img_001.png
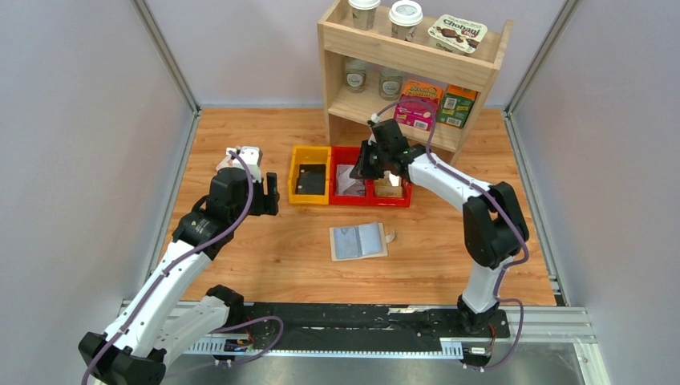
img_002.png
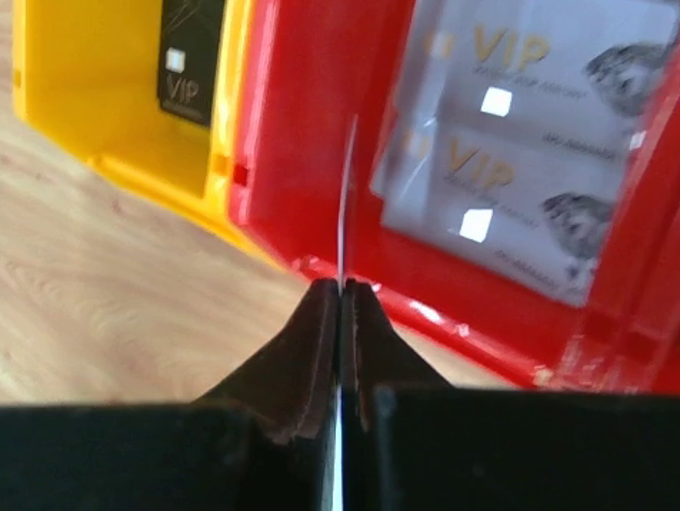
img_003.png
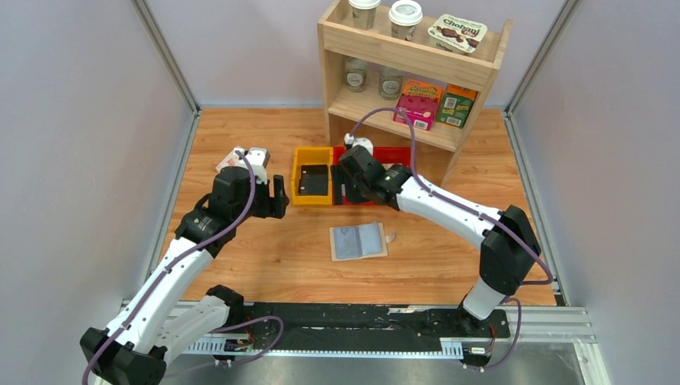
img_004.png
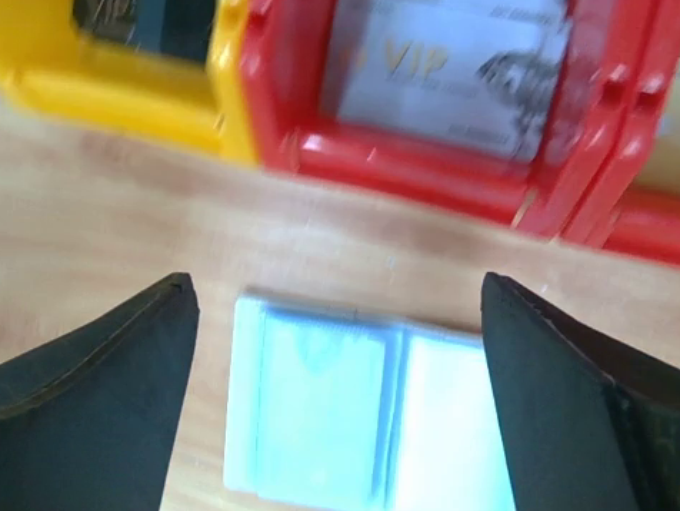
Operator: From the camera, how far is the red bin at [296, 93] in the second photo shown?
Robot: 19.0 cm from the camera.
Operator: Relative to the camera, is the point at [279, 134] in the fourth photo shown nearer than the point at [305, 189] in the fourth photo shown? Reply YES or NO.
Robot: YES
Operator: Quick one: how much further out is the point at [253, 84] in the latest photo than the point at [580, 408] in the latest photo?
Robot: Looks like 11.4 cm.
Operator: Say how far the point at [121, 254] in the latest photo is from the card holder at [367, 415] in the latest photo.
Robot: My estimate is 14.6 cm.
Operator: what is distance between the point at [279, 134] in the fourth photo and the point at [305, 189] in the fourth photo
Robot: Somewhere around 5.8 cm.
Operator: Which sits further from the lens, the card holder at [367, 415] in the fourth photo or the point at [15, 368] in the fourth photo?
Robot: I'd go with the card holder at [367, 415] in the fourth photo.
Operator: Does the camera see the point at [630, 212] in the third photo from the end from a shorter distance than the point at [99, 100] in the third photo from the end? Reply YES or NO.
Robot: YES
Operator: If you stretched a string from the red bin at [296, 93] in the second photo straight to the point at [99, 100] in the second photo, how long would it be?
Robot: Roughly 12.6 cm.
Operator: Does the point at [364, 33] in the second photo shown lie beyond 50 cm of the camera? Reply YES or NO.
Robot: NO
